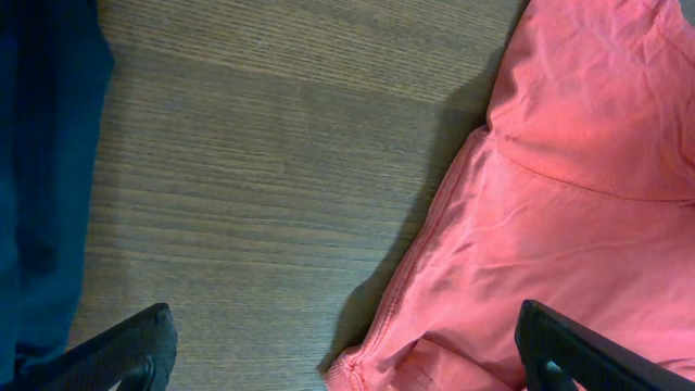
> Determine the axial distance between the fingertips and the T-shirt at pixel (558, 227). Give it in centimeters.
About 14.0 cm, forward only.
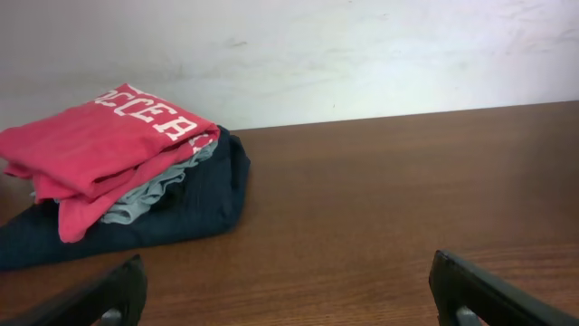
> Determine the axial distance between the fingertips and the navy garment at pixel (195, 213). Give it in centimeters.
About 20.5 cm, forward only.
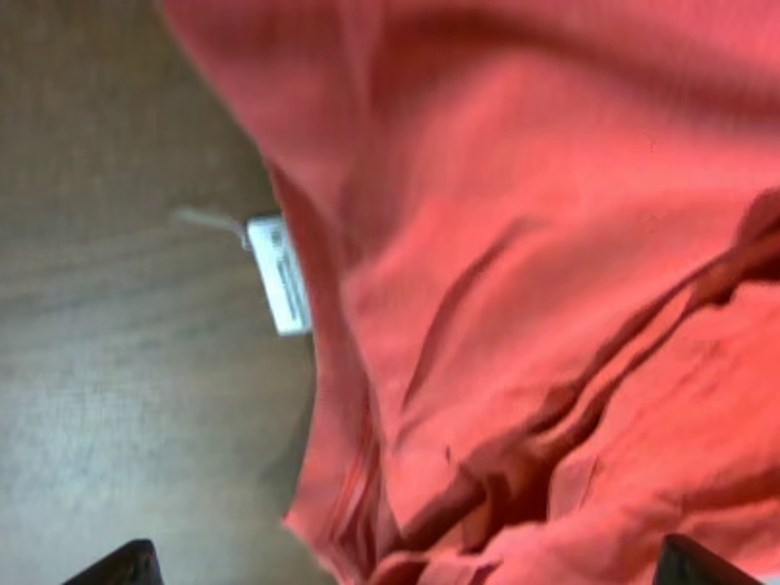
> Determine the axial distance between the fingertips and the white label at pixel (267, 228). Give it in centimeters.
About 8.1 cm, forward only.
